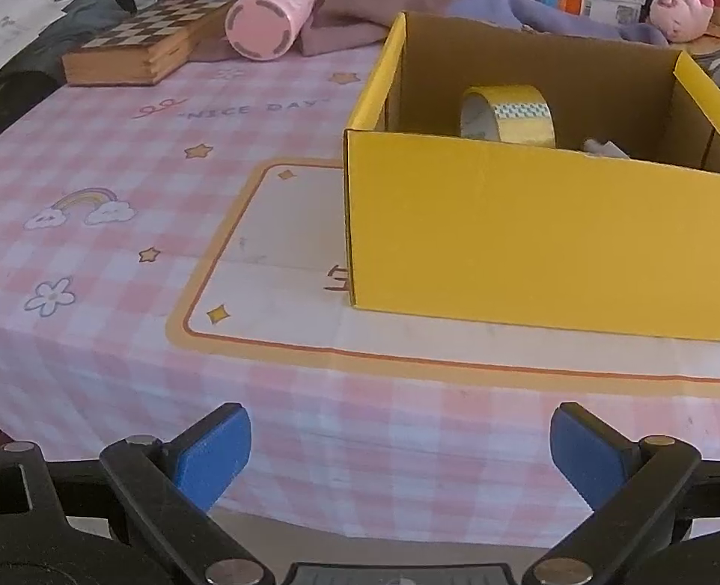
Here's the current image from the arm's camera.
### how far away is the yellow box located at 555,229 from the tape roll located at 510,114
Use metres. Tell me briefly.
Approximately 0.128 m.

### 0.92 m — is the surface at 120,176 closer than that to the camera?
Yep.

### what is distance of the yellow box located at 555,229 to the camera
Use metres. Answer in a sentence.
Its depth is about 0.268 m.

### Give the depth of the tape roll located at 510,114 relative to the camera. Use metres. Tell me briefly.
0.358 m or so.

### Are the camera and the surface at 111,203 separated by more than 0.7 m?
Nope.

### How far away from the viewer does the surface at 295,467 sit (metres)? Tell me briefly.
0.328 m.

